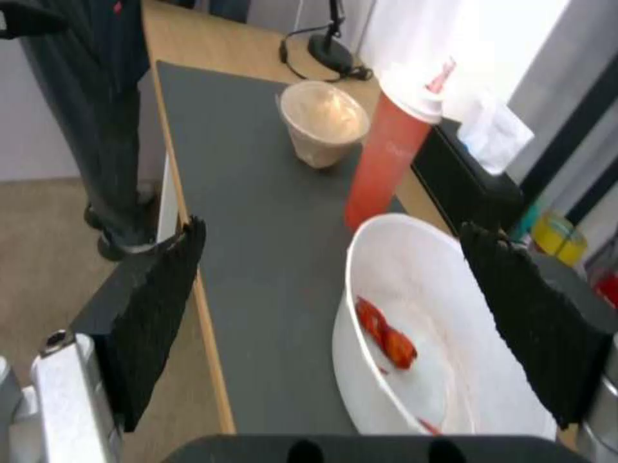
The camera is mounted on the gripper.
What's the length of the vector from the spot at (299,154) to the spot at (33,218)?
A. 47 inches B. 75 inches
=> A
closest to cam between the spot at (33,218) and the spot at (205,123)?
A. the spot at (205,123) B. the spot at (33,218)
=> A
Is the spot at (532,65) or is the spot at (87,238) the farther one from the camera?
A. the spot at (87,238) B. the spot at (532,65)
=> A
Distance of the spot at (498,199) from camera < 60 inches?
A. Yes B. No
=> A
